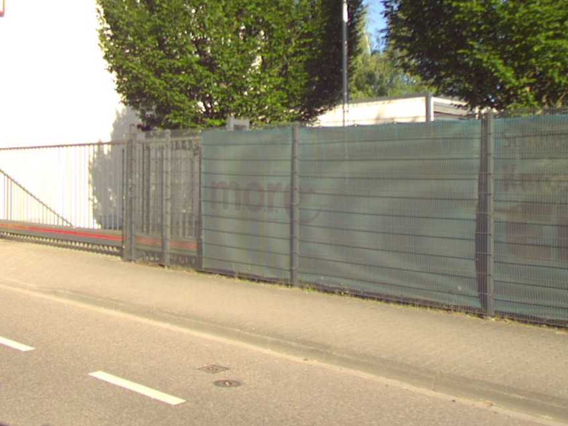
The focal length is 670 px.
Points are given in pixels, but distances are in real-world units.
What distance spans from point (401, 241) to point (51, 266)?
6.03 m

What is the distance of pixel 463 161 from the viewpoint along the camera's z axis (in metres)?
7.29

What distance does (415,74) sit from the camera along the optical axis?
339 inches

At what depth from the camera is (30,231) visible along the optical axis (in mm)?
13263

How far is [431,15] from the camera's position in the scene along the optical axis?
7.55 m

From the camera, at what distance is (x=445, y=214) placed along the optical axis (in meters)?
7.41

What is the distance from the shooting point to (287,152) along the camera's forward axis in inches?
346

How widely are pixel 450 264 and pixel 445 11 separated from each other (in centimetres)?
270

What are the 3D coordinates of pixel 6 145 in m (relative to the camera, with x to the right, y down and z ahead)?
(-6.74, -1.60, 15.74)

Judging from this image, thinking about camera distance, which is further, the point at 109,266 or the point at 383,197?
the point at 109,266

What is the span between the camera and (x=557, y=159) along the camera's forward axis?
6.71 meters

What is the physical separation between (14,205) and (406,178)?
1147cm

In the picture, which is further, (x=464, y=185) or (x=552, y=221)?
(x=464, y=185)

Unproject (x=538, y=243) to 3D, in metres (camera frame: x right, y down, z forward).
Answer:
(2.46, 0.28, 6.90)

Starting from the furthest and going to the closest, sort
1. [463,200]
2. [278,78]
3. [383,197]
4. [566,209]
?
1. [278,78]
2. [383,197]
3. [463,200]
4. [566,209]

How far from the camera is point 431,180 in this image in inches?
298

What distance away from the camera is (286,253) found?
347 inches

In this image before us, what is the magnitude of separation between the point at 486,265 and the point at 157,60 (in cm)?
533

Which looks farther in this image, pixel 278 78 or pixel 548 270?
pixel 278 78

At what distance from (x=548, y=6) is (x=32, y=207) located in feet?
43.4

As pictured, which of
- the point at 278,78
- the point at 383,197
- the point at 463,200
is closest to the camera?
the point at 463,200

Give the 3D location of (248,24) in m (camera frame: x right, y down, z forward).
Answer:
(-0.56, -2.88, 10.37)

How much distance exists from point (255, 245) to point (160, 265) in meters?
2.44
